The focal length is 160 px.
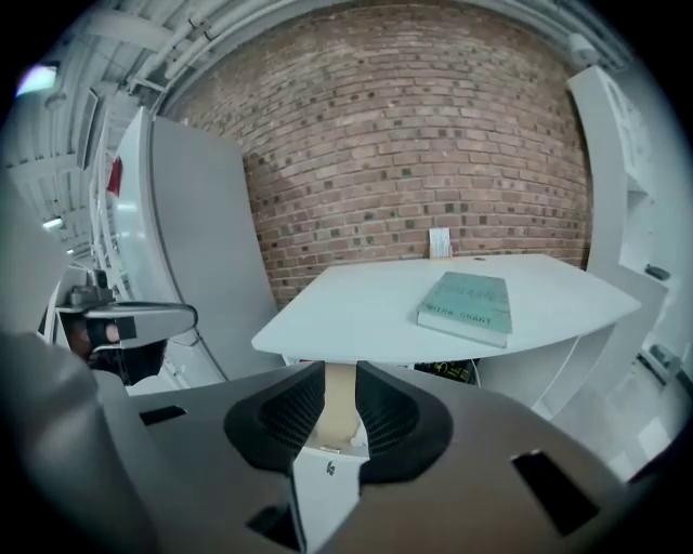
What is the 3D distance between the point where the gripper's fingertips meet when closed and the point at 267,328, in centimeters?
32.9

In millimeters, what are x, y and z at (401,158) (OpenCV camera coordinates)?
(251, -542, 594)

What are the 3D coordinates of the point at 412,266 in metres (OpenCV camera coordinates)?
(0.282, -0.065, 0.645)

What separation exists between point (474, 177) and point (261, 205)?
1072 millimetres

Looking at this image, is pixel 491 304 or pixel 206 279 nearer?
pixel 491 304

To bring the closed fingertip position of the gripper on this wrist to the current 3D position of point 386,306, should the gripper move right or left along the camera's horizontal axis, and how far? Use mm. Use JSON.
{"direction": "right", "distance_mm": 110}

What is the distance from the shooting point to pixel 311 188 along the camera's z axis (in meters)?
0.720

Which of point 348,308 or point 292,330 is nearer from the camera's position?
point 292,330

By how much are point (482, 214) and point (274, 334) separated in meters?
0.950

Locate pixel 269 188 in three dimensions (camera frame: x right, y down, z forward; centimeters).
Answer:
(-39.4, -49.5, 75.2)

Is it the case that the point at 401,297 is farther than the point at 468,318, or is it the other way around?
the point at 401,297

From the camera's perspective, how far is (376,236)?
74.6 centimetres

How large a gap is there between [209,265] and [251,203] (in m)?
0.467

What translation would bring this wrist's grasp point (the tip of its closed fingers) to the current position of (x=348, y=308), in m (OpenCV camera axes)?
(0.018, 0.015, 0.305)

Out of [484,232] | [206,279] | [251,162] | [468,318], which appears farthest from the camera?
[251,162]

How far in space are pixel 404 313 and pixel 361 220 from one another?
0.528 meters

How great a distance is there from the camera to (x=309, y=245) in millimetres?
828

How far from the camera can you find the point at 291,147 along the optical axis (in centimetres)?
65.3

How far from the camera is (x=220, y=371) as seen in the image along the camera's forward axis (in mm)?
508

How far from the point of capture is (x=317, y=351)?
287mm

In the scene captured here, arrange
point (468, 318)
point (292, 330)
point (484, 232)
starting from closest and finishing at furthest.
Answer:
point (468, 318) < point (292, 330) < point (484, 232)

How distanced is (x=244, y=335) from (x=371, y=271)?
2.117ft

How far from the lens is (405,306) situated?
0.374 meters

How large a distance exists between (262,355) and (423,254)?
0.957m

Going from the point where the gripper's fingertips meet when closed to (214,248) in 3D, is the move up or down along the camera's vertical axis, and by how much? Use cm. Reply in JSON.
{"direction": "up", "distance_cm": 19.0}

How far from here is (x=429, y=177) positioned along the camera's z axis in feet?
1.973

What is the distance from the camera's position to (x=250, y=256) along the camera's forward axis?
29.57 inches
